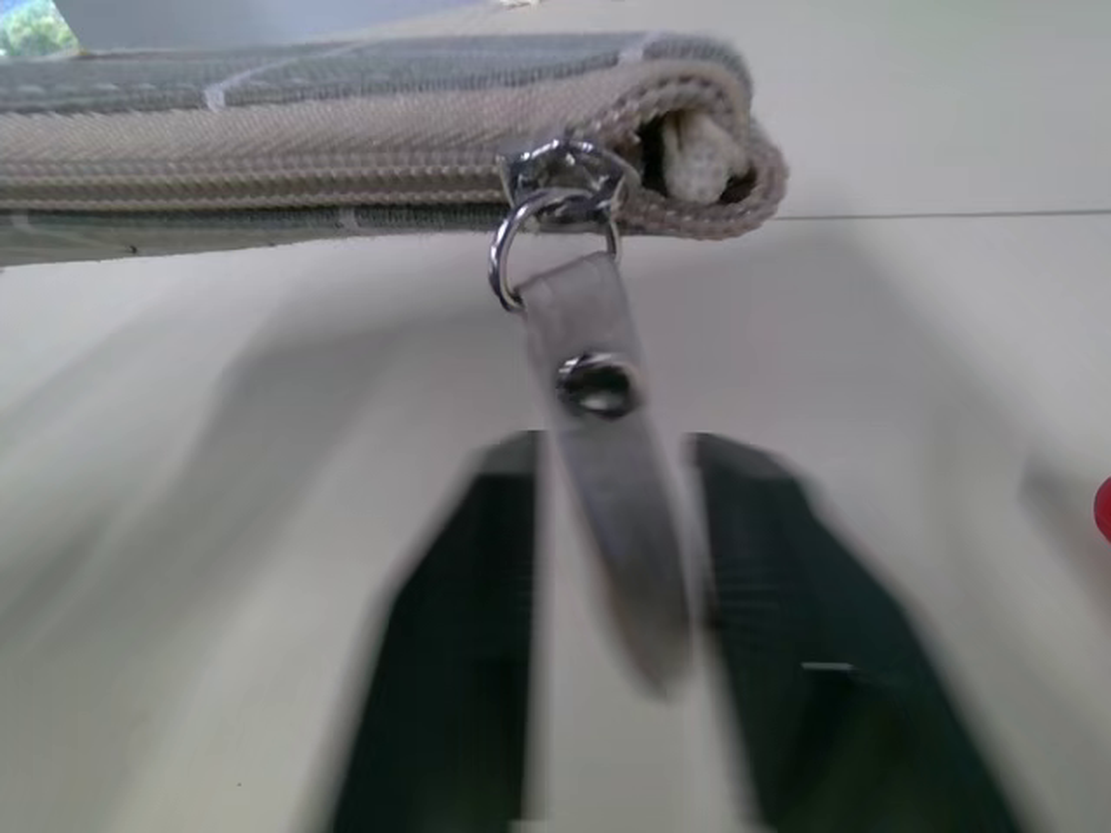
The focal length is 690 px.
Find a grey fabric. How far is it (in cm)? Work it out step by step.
Pixel: (577, 308)
Endpoints: (574, 485), (660, 464)
Size in the image = √((660 − 574)² + (485 − 464)²) = 89 px
Real size ≈ 1.1 cm
Distance = focal length × real size ÷ size in the image = 690 × 1.1 ÷ 89 = 8.5 cm
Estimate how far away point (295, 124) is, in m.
0.093
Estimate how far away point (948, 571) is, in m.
0.114
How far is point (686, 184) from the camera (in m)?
0.095
